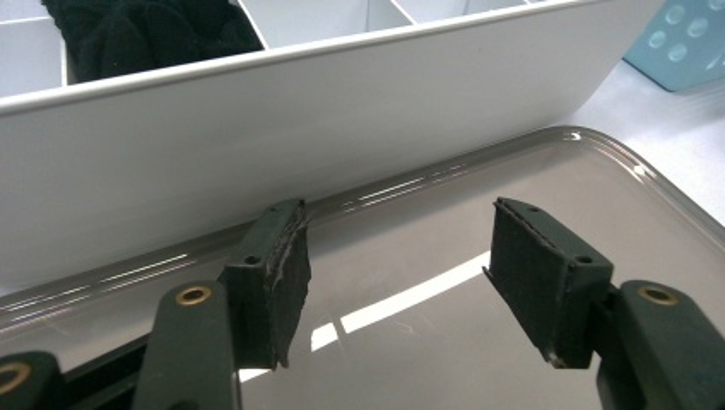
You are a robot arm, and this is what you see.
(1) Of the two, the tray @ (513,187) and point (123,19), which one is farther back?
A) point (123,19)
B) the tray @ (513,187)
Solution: B)
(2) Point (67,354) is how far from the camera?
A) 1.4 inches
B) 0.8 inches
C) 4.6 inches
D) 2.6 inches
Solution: C)
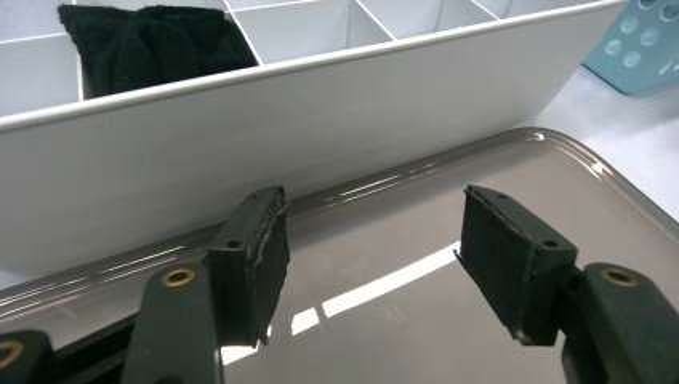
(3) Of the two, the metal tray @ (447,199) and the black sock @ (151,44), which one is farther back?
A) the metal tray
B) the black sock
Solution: A)
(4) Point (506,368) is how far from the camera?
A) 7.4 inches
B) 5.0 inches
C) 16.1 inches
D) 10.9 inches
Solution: B)
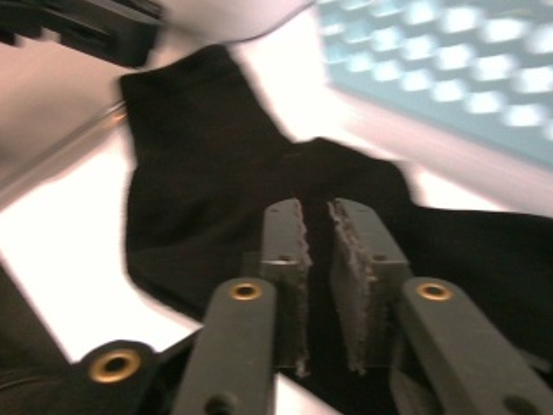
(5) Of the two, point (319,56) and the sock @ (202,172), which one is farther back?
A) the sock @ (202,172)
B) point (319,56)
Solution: B)
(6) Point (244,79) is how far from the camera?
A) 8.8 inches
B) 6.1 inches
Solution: A)
